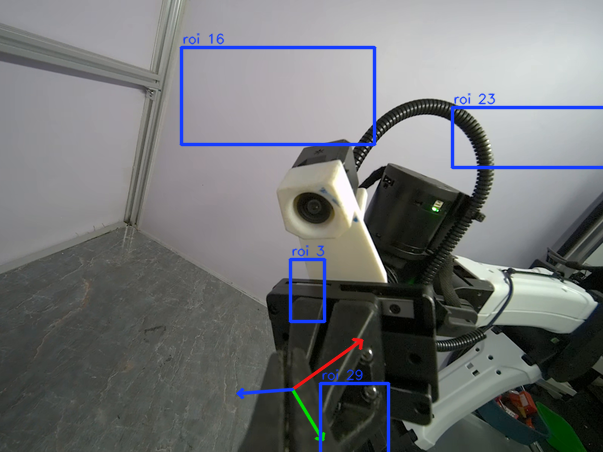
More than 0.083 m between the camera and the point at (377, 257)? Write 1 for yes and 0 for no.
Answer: 1
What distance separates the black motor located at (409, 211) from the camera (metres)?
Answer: 0.195
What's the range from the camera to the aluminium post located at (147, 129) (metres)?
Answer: 0.658
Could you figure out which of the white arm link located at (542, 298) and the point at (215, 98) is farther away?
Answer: point at (215, 98)
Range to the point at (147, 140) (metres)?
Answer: 0.667
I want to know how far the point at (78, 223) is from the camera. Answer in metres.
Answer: 0.600
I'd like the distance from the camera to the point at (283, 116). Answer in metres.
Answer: 0.622
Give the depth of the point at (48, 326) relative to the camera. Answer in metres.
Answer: 0.407
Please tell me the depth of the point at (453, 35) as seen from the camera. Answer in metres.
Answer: 0.535
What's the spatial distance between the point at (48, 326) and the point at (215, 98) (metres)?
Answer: 0.563
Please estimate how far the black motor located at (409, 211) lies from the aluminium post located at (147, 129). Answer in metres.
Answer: 0.722
